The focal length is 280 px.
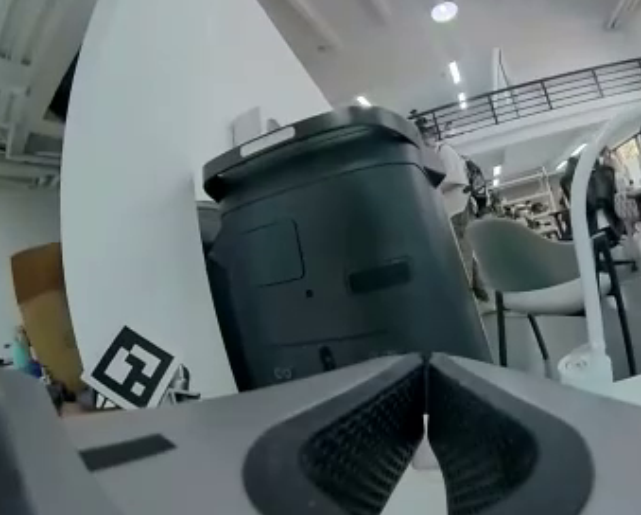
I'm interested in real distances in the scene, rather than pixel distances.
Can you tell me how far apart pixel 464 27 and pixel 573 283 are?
6.48 metres

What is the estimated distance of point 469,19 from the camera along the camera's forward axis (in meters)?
4.18

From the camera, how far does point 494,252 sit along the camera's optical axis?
0.75 metres

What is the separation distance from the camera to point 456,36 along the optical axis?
451.9 cm

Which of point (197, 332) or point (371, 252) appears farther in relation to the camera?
point (197, 332)

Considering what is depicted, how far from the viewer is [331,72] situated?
240.91 inches

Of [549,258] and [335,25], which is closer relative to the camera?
[549,258]

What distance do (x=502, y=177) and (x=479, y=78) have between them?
2.36m

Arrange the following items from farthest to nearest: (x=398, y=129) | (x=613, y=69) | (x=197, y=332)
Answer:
(x=613, y=69) → (x=197, y=332) → (x=398, y=129)

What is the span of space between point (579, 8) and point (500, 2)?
1.71m

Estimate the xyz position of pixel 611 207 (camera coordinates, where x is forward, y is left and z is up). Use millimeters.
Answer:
(1408, -2181, 342)

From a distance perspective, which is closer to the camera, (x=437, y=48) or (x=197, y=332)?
(x=197, y=332)

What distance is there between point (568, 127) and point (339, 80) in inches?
205.73

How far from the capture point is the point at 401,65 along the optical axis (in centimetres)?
539.6

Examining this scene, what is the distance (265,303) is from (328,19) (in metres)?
7.17

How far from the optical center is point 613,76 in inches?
112.32

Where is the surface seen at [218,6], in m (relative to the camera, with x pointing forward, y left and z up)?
(1.937, 1.006, 1.944)

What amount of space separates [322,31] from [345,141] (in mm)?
6847

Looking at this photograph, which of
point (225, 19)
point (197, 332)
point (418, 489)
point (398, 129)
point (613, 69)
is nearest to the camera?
point (418, 489)

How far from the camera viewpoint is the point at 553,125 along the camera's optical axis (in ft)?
12.46

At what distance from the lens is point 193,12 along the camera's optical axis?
1.74 meters

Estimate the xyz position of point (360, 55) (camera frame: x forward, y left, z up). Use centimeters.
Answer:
(567.8, -61.2, 457.7)

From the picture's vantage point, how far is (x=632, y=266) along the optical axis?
1424mm
